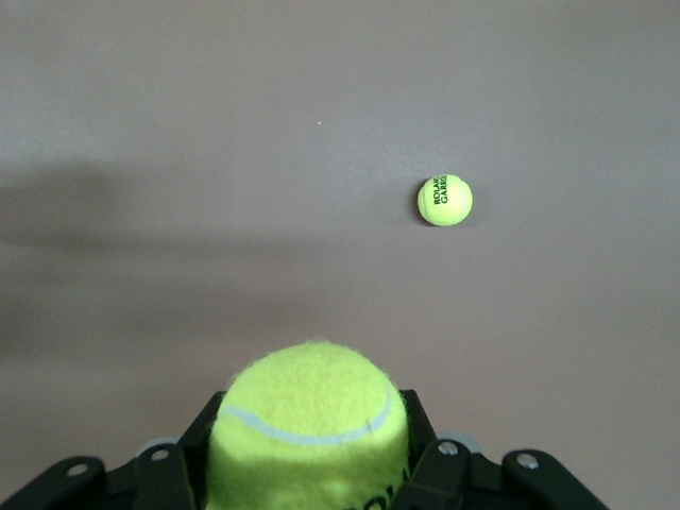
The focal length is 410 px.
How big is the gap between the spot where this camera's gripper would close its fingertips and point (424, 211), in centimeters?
40.0

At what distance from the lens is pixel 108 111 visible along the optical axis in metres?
0.538

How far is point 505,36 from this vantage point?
1.777 feet

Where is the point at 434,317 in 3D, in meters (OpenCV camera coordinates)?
(0.132, 0.087, 0.592)

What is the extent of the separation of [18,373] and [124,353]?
0.155 metres

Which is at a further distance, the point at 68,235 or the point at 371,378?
the point at 68,235

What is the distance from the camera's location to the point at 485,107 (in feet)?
1.816

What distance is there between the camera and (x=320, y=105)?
546 mm

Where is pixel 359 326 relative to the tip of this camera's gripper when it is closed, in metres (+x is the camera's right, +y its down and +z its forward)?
(0.035, 0.041, 0.426)

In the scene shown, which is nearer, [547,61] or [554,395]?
[547,61]

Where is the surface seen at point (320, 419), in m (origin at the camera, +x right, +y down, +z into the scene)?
(-0.006, 0.044, 0.110)

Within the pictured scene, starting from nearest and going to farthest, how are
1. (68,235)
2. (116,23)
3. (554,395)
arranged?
(116,23) < (68,235) < (554,395)

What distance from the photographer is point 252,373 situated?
130 mm

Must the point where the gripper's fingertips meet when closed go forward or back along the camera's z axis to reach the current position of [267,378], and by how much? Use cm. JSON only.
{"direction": "back", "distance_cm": 3.9}

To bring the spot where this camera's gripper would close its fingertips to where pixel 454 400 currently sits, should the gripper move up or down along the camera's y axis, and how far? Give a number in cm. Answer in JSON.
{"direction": "down", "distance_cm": 15.4}

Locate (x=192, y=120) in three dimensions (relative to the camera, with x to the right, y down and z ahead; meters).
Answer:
(-0.199, -0.181, 0.544)

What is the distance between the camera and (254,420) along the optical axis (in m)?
0.113

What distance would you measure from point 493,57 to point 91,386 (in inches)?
28.55

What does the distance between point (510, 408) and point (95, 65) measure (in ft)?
2.470

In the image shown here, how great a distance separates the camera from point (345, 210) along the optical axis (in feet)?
1.859

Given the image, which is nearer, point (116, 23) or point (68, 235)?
point (116, 23)

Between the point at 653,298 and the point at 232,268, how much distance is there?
614 mm

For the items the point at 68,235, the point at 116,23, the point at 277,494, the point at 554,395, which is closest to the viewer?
the point at 277,494

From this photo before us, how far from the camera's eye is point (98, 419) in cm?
59.6

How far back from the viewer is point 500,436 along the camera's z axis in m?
0.621

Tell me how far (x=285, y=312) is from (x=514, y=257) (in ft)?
1.100

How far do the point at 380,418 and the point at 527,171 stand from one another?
54.0 centimetres
